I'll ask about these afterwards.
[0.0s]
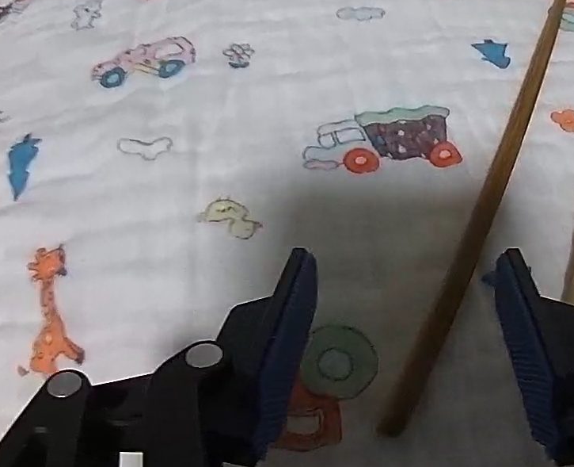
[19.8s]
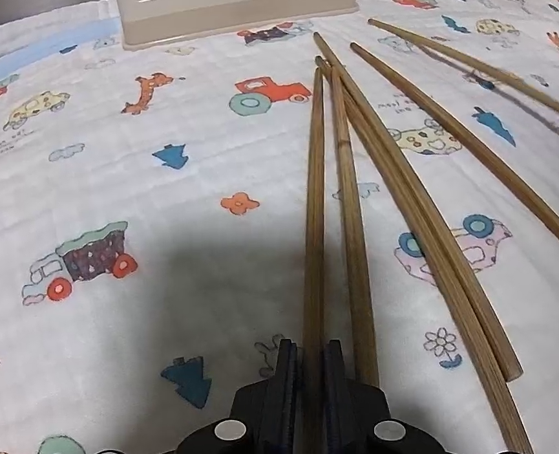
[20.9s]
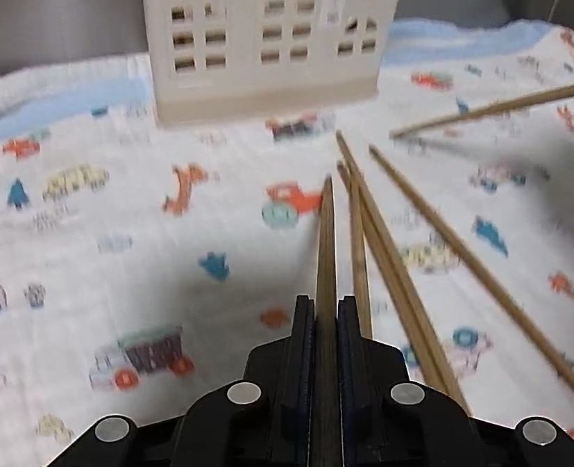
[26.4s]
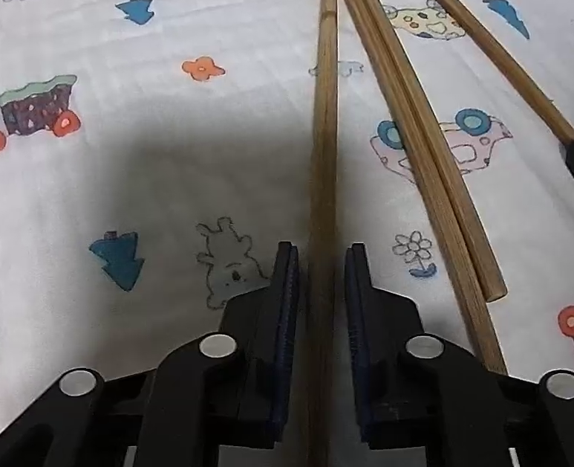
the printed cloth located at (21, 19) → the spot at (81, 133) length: 76 millimeters
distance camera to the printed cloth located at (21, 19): 160 millimeters
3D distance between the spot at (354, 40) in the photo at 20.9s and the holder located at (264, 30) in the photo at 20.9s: 76 millimeters
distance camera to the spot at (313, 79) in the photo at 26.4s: 161 millimeters
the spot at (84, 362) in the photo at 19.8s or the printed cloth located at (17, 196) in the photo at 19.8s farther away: The printed cloth located at (17, 196) in the photo at 19.8s
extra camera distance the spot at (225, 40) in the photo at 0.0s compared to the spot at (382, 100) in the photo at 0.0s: 29 millimeters
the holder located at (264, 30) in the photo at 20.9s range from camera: 270 millimeters
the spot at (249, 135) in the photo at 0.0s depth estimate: 176 millimeters
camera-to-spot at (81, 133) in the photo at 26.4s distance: 142 millimeters
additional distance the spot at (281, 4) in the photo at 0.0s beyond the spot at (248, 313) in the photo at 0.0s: 115 millimeters
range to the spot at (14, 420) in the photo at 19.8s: 108 millimeters
